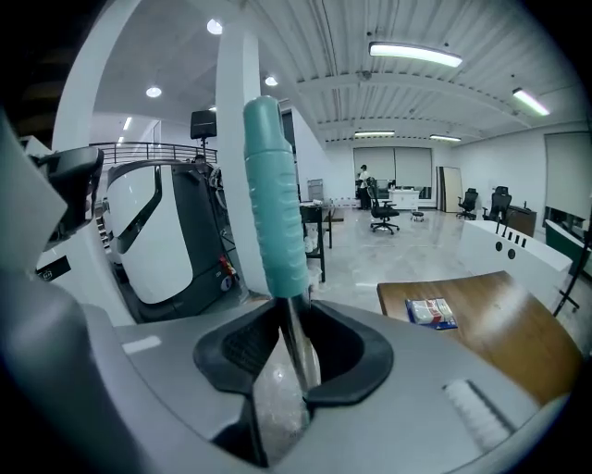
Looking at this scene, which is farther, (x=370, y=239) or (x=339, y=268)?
(x=370, y=239)

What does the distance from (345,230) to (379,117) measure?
129.07 inches

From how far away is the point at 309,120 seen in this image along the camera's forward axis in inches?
110.11

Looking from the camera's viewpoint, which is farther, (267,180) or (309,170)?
(309,170)

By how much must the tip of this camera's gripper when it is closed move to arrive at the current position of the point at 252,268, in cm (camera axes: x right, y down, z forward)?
(-31.5, 22.2, 85.1)

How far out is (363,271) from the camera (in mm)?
1608

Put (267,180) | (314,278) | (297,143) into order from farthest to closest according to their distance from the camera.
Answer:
(297,143)
(314,278)
(267,180)

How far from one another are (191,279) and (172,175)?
0.66m

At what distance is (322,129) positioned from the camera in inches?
140.14

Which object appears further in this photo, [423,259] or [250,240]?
[423,259]

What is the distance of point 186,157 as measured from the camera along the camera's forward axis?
4892 millimetres

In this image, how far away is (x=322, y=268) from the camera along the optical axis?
1433mm

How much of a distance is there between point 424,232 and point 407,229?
0.41 metres

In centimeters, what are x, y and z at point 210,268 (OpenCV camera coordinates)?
(-63.6, 27.2, 90.2)

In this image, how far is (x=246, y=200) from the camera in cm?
80.0

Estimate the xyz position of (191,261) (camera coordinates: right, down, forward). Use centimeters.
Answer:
(-69.3, 20.0, 76.5)

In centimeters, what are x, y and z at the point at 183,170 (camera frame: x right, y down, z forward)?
(-74.1, -39.0, 71.4)

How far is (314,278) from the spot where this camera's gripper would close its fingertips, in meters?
1.21

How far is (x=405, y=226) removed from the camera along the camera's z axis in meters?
2.94

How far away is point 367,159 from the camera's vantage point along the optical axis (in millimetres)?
4411

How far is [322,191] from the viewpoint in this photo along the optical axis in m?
5.80

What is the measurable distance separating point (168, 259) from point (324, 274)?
4.504 ft

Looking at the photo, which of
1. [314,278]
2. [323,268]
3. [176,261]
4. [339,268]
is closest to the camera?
[176,261]

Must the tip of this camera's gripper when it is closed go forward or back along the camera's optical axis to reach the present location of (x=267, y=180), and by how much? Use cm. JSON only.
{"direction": "back", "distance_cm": 3.0}

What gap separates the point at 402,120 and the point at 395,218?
2831mm

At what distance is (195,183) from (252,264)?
696 mm

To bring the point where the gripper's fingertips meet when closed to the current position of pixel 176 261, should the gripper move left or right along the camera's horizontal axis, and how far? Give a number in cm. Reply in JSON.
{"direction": "left", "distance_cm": 72.4}
